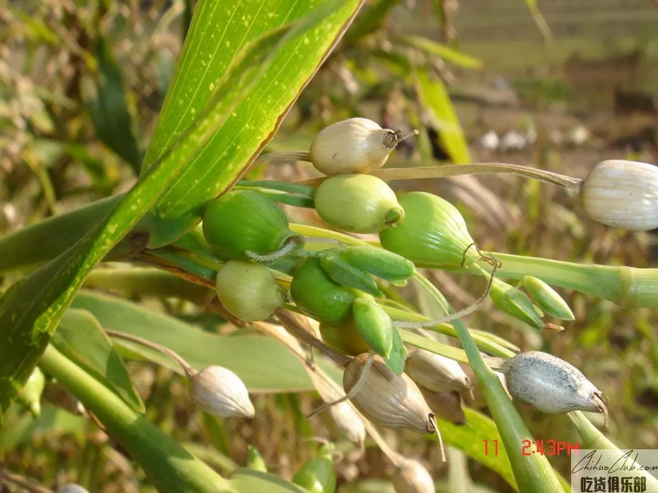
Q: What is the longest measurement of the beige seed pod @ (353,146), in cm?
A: roughly 1.1 centimeters
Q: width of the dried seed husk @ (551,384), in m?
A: roughly 0.005 meters
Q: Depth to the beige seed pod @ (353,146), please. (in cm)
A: roughly 9.7 centimeters
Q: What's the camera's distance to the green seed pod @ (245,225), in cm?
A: roughly 9.5 centimeters
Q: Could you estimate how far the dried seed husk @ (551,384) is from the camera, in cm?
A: roughly 9.1 centimeters
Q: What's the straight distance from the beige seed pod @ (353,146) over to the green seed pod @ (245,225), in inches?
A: roughly 0.5 inches
